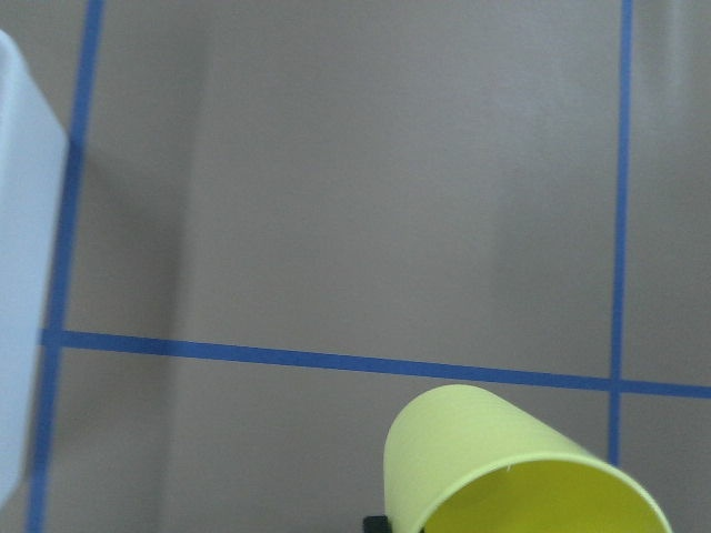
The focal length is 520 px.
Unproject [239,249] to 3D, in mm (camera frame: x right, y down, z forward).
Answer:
(-73, -13, 325)

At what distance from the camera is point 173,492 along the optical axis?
0.306 meters

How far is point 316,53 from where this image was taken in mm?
347

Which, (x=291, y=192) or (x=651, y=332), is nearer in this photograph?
(x=291, y=192)

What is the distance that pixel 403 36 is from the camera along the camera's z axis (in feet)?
1.202

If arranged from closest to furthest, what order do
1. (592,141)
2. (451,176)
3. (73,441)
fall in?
(73,441), (451,176), (592,141)

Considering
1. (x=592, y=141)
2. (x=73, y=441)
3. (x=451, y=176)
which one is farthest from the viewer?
(x=592, y=141)

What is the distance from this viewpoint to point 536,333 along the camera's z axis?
0.382 meters

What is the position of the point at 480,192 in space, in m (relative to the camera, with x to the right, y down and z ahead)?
(0.090, -0.056, 0.376)

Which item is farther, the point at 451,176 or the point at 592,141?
the point at 592,141

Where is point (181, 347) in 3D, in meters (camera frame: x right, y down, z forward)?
(-0.105, 0.047, 0.312)

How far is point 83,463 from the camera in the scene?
29.4 cm

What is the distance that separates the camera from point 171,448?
12.10 inches

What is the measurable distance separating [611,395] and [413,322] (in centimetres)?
17.4

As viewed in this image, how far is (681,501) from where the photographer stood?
0.411m

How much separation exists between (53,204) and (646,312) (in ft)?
1.398

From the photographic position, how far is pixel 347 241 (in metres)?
0.345

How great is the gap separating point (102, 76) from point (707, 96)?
476 millimetres

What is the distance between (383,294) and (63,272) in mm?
195

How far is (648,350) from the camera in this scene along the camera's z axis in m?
0.410

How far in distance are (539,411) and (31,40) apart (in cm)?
41.0

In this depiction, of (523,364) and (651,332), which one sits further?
(651,332)

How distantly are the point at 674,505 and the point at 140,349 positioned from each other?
0.419 m
